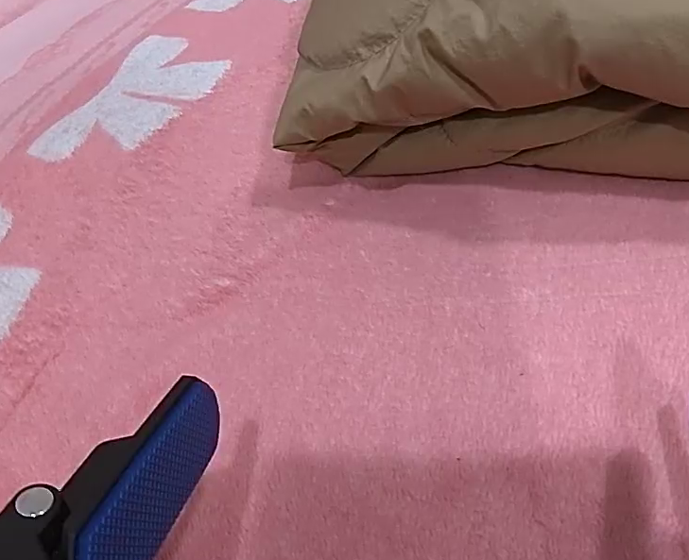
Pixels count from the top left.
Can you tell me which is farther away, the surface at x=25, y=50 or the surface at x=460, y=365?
surface at x=25, y=50
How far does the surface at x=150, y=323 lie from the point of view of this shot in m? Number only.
0.188
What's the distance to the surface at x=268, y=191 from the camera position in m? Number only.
0.219
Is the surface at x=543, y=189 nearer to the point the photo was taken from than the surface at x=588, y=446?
No.
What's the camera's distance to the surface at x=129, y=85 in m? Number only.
0.305
